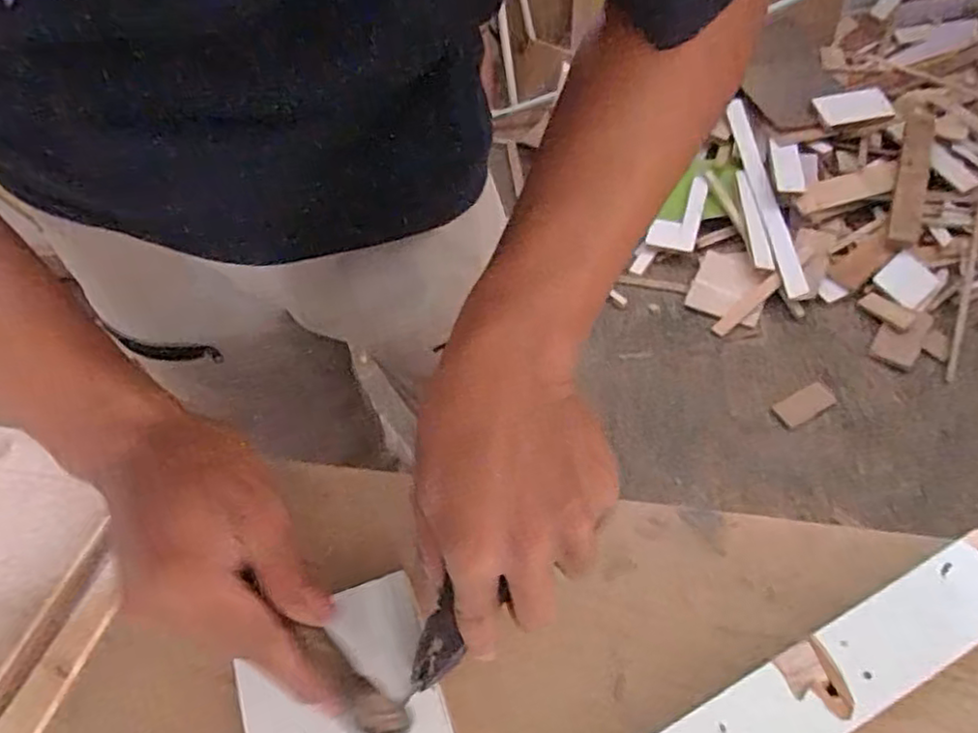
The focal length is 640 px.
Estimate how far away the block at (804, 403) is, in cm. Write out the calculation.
Opposite edges: (777, 421), (831, 390)
Actual size ≈ 12.6 cm
Size in pixels = √((831 − 777)² + (421 − 390)²) = 62 px
Distance from the camera = focal length × actual size / size in pixels = 640 × 12.6 / 62 = 130.1 cm
